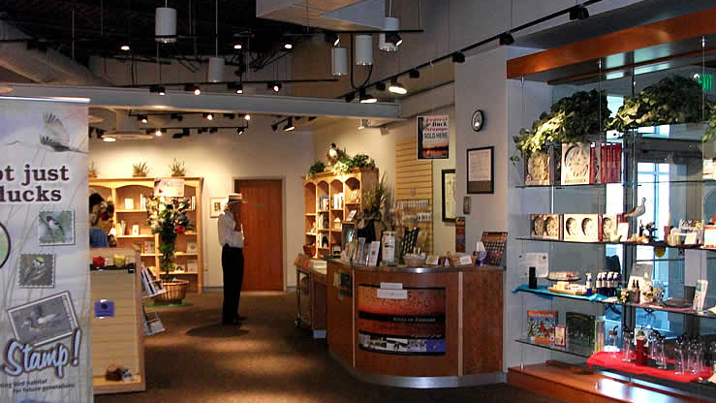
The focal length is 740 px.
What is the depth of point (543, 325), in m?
7.195
